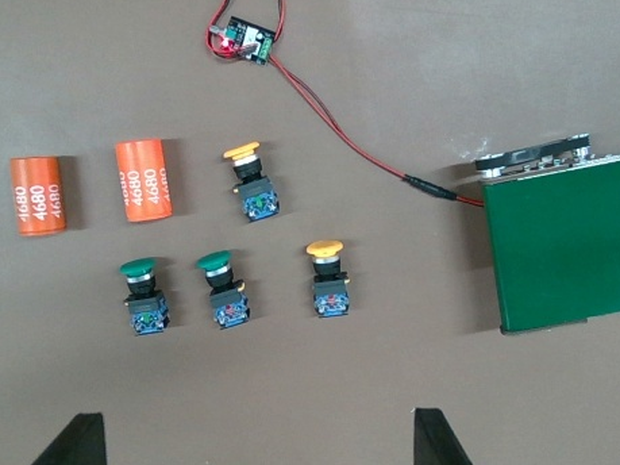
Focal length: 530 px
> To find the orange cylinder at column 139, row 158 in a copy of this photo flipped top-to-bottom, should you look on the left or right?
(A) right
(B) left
B
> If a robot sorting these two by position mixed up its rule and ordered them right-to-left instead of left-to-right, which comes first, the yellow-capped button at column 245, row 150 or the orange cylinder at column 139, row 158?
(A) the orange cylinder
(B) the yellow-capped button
B
